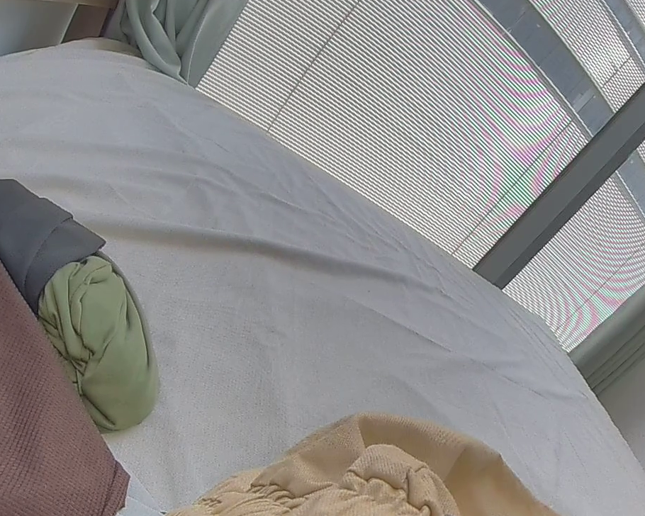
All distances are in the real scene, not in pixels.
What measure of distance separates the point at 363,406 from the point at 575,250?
4.744ft

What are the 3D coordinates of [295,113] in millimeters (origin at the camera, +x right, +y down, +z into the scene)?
(-98, -460, 1184)

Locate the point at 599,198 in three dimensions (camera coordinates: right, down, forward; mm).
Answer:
(1107, -298, 1244)

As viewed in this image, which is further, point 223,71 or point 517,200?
point 517,200

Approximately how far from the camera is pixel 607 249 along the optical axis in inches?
53.11

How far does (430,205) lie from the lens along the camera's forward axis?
135.3 cm

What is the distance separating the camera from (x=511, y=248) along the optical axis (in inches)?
54.88

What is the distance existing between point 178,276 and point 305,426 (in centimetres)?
20.7

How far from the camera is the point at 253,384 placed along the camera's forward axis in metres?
0.33

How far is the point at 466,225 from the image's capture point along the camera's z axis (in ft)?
4.59

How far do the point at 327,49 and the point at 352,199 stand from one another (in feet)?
1.55

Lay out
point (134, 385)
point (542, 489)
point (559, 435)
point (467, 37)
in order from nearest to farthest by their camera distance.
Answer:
1. point (134, 385)
2. point (542, 489)
3. point (559, 435)
4. point (467, 37)

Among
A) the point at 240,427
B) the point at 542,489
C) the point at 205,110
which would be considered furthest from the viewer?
the point at 205,110

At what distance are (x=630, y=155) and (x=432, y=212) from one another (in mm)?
872

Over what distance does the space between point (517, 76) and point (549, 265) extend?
79.5 centimetres

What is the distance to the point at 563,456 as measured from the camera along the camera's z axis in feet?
1.72

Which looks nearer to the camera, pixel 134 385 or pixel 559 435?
pixel 134 385

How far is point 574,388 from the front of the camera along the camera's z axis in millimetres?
947

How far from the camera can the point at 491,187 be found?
132.3 cm

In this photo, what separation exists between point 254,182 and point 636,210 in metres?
1.58

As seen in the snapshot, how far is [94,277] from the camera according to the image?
277 mm

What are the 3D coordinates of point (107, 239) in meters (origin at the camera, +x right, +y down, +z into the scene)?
(-0.225, -0.025, 0.377)
